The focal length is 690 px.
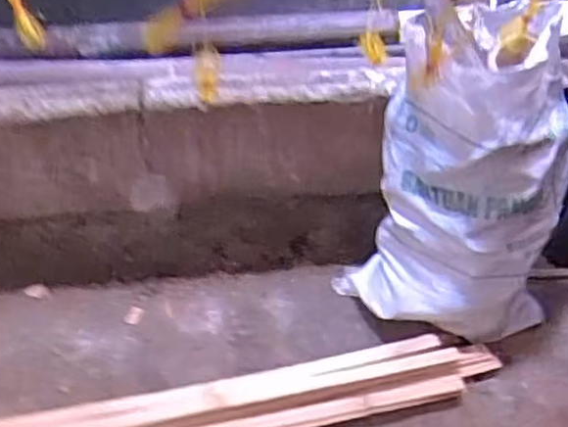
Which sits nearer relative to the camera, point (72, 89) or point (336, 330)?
point (72, 89)

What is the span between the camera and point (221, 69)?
1.028 m

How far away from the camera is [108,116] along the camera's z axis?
0.968 m

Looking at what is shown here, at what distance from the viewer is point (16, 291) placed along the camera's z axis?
3.735ft

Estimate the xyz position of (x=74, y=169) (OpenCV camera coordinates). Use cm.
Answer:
(-31.4, -6.6, 101.7)

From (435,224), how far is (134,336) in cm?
49.7

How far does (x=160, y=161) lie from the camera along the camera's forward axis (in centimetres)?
103.6

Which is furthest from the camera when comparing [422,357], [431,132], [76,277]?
[76,277]

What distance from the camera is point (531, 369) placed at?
1.053 meters

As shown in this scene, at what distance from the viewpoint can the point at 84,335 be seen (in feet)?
3.515

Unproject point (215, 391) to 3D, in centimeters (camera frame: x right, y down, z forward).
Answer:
(-9.4, 24.6, 94.5)

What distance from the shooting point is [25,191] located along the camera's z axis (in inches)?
40.08

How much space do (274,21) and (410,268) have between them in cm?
50.6

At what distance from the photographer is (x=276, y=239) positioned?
1.172m

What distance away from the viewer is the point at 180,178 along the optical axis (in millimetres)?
1066

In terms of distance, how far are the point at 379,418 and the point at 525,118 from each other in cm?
44.7

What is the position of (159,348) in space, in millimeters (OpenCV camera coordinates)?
(-196, 212, 1069)

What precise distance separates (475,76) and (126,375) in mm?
647

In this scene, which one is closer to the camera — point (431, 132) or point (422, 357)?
point (431, 132)

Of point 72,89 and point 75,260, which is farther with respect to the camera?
point 75,260

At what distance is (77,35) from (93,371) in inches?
21.51

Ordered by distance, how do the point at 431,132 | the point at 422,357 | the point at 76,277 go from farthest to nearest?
1. the point at 76,277
2. the point at 422,357
3. the point at 431,132

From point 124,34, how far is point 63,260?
1.294 ft
